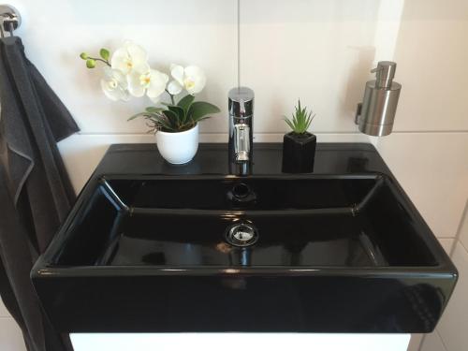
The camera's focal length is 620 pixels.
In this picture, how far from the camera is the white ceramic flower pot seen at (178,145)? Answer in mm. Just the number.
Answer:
1191
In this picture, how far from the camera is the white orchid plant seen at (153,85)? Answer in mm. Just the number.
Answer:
1151
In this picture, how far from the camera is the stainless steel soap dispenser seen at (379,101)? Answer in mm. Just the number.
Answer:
1162
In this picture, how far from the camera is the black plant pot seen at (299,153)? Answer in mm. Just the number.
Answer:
1185
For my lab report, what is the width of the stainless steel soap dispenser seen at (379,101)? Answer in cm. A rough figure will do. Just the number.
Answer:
6
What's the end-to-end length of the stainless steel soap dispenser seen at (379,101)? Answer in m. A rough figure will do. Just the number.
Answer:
0.14
